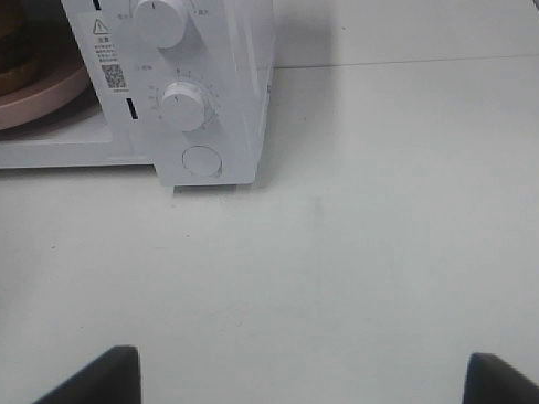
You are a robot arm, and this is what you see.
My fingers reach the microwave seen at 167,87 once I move 4 inches to the left, 1 inch up and 14 inches forward.
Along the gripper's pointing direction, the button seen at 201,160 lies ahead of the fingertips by 15 inches.
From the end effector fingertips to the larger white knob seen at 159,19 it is 14 inches.
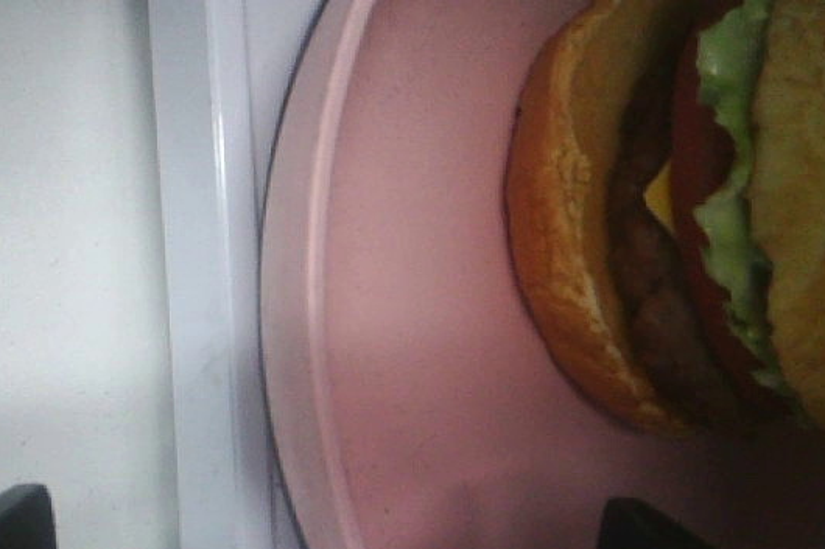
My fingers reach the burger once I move 3 inches to the right, 2 inches up and 2 inches forward.
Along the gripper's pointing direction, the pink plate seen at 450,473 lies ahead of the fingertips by 2 inches.
